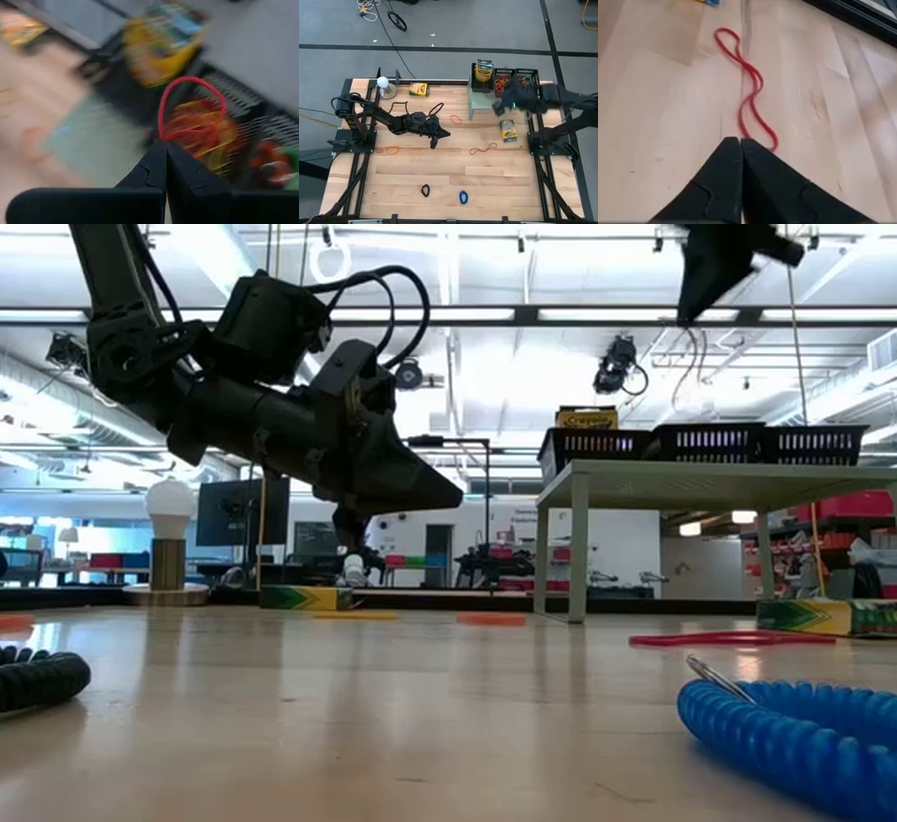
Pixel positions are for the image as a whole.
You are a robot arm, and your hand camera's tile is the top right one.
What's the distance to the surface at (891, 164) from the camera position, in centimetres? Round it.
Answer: 34 centimetres
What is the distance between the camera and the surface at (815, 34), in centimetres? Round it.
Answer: 46 centimetres
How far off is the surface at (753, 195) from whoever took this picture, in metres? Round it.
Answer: 0.08 metres
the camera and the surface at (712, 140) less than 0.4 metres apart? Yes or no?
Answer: yes
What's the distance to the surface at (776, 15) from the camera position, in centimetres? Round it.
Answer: 44 centimetres
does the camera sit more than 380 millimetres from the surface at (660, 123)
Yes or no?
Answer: no
